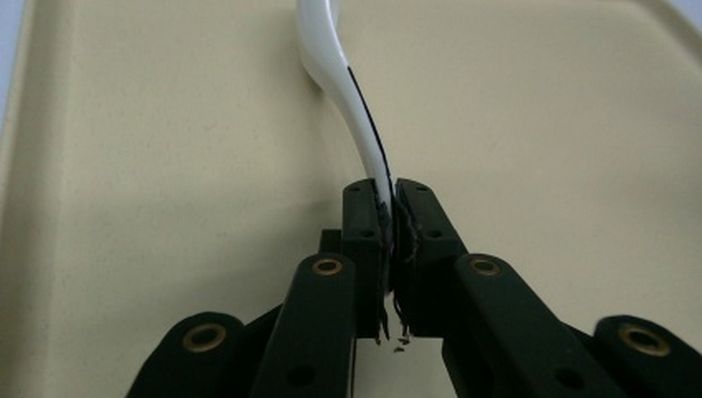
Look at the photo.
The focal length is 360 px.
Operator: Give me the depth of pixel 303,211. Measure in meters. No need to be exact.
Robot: 0.12 meters
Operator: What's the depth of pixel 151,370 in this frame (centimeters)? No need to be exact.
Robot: 5 centimeters
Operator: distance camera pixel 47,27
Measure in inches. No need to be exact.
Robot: 5 inches
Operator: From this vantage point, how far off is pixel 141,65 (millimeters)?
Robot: 135 millimeters
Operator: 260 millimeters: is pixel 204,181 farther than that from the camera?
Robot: no
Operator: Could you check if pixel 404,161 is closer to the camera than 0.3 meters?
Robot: yes
